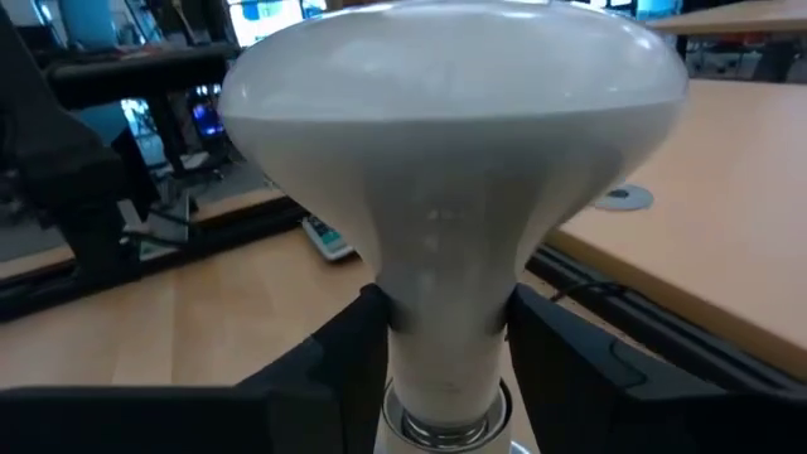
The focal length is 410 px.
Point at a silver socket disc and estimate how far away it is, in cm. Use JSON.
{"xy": [628, 197], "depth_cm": 46.6}
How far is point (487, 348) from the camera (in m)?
0.102
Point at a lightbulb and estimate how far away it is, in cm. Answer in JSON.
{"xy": [444, 119], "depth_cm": 6.0}
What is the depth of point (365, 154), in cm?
6.4
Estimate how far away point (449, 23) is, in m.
0.063
